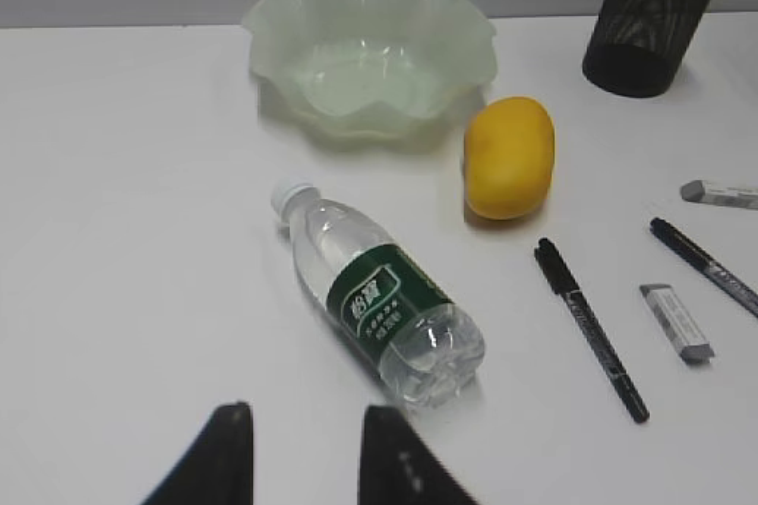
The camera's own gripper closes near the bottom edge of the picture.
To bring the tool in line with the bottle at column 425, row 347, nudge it right.
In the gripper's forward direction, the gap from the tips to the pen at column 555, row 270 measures 0.345 meters.
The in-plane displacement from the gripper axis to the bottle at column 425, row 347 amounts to 0.068 meters to the right and 0.101 meters down.
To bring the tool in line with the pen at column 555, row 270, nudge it right.
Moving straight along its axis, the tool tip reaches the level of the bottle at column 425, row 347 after 0.242 meters.
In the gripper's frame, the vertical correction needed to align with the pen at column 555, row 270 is 0.096 meters down.
